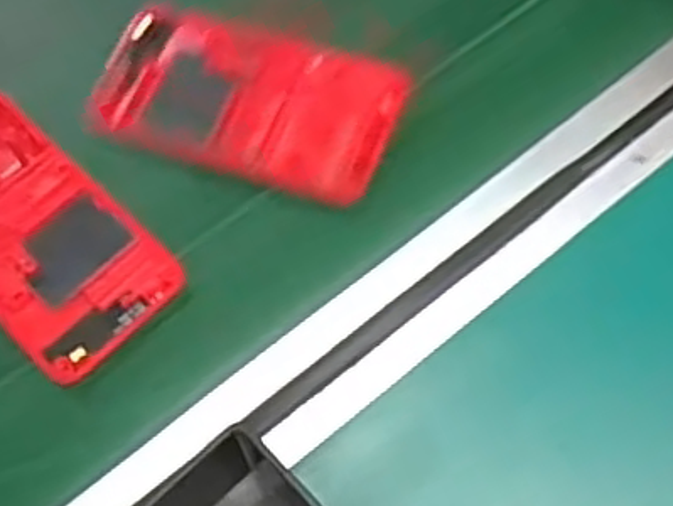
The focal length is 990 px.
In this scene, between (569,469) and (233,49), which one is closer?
(569,469)

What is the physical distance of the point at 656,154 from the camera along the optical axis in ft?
1.277

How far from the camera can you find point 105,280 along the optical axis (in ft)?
1.224

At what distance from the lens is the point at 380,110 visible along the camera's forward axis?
1.301ft

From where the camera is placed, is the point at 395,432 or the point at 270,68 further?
the point at 270,68

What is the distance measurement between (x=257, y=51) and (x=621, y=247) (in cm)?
16.9

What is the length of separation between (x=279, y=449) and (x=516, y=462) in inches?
3.36

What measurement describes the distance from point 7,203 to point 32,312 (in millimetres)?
49

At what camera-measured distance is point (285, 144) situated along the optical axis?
1.299 ft

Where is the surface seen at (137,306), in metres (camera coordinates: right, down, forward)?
(-0.074, 0.020, 0.370)

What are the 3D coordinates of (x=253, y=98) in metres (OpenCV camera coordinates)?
(-0.034, -0.063, 0.403)

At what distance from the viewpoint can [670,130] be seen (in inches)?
15.36

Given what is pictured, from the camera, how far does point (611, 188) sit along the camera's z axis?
1.266 ft

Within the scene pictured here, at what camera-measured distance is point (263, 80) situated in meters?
0.408

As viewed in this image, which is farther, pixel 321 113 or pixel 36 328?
pixel 321 113

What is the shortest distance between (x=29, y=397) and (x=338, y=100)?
166mm

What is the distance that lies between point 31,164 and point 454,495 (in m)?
0.207

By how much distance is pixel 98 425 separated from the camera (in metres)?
0.386

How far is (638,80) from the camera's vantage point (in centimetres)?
40.3

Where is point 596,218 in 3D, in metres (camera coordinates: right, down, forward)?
(0.101, -0.014, 0.383)

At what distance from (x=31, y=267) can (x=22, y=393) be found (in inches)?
1.88
